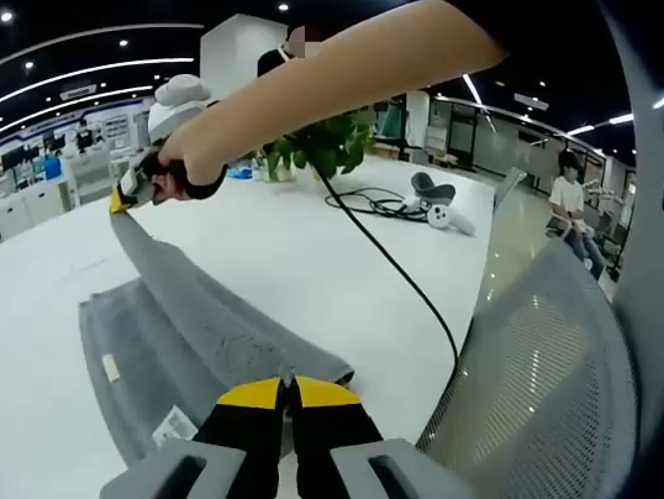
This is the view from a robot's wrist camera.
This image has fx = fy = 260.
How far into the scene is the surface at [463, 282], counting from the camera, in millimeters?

430 millimeters

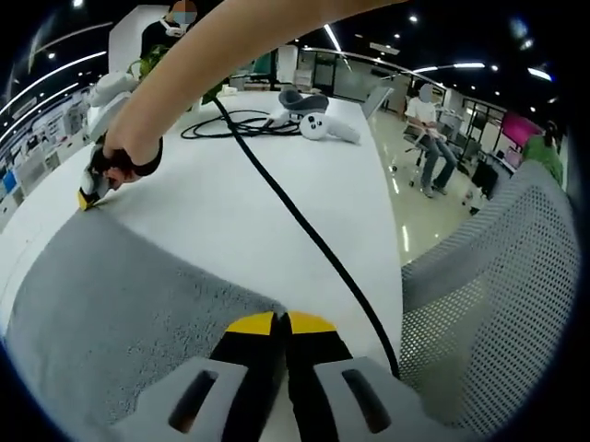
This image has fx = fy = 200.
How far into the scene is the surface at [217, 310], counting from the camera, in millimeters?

122 millimeters

